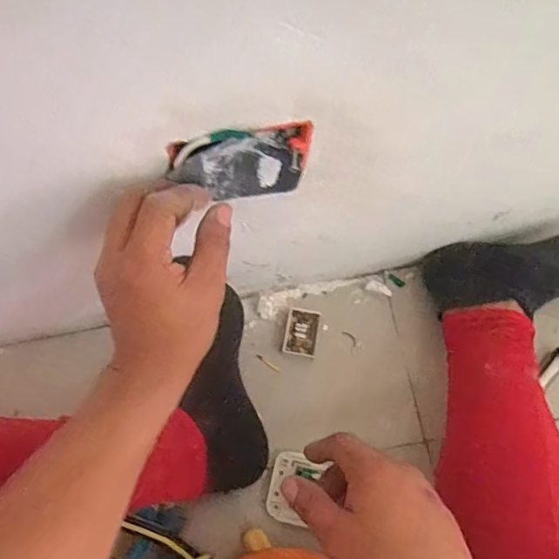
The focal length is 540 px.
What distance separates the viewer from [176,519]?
0.514 meters

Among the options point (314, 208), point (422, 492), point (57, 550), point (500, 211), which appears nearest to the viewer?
point (57, 550)

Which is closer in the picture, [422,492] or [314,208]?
[422,492]

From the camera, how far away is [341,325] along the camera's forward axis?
630mm

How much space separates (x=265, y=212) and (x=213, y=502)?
288mm

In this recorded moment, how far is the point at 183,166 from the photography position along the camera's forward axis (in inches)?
14.84

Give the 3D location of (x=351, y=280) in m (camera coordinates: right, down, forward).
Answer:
(0.087, 0.002, 0.652)

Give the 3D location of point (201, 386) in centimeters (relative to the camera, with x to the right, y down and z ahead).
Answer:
(-7.8, 10.7, 54.2)

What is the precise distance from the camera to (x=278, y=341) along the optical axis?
614 millimetres

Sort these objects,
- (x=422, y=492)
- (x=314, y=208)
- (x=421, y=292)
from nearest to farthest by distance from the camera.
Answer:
(x=422, y=492) < (x=314, y=208) < (x=421, y=292)

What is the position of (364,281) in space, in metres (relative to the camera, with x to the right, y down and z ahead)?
(0.102, 0.003, 0.647)

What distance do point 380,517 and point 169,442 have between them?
0.201 m

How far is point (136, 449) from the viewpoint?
1.142 feet

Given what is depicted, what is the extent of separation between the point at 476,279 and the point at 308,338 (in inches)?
8.36

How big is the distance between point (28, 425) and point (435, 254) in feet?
1.543

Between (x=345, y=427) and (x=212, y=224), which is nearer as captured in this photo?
(x=212, y=224)

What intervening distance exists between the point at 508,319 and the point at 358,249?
168mm

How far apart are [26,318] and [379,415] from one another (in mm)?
386

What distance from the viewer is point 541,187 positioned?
55.4cm

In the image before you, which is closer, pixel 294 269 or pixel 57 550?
pixel 57 550

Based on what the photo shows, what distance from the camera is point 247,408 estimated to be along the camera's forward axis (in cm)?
54.7

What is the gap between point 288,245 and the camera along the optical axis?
0.538 metres

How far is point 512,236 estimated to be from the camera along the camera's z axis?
2.000 ft
